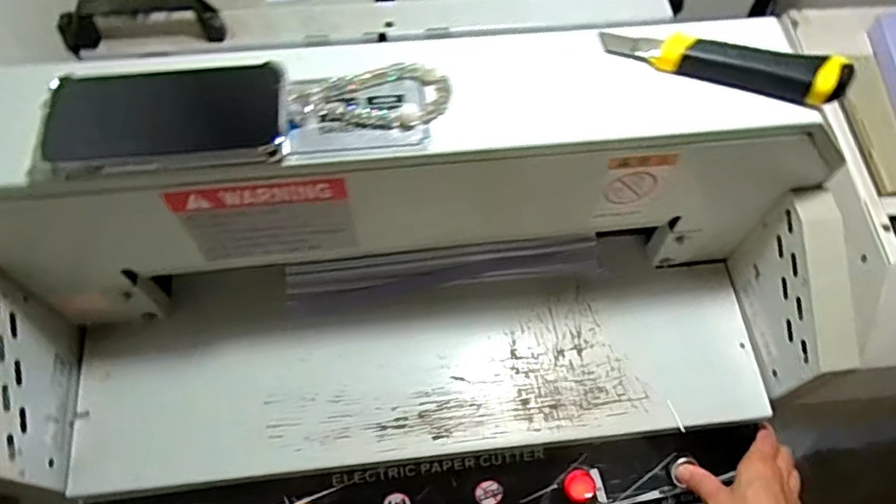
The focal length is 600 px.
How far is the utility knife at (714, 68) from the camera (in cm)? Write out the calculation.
Edge pixels: (603, 49), (850, 84)
Physical size across the line of sight ≈ 17.5 cm
Size in pixels = √((850 − 603)² + (84 − 49)²) = 249 px
Distance from the camera = focal length × physical size / size in pixels = 600 × 17.5 / 249 = 42.2 cm
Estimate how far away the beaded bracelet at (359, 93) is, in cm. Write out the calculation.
Edge pixels: (286, 97), (450, 97)
Physical size across the line of sight ≈ 11.0 cm
Size in pixels = 450 − 286 = 164 px
Distance from the camera = focal length × physical size / size in pixels = 600 × 11.0 / 164 = 40.2 cm
